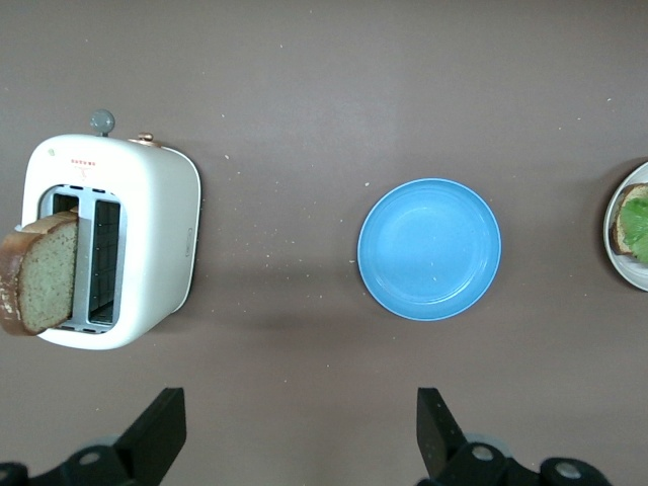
Tell me the sideways offset of the bread slice located at (36,253) relative to the end effector. Tell me briefly.
Close to 24.3 centimeters to the left.
Tell me the sideways offset of the toaster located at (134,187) relative to the end effector. Tell me briefly.
Close to 18.1 centimeters to the left.
Tell me the sideways offset of the blue plate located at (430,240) relative to the end effector. Tell me briefly.
Close to 15.5 centimeters to the right.
In camera terms, does the TCP go up or down to point at the blue plate? Answer in a sentence.
Go up.
How much approach distance remains between the fingertips and the toaster? Tell me briefly.
About 23.0 centimeters along the axis.
Along the tool's pointing axis, how far past the tip is the blue plate? Tell me briefly.
39.4 centimeters along the approach axis.
How far past the fingertips, in the pointing direction, is the bread slice located at (36,253)? Tell me briefly.
17.8 centimeters ahead.
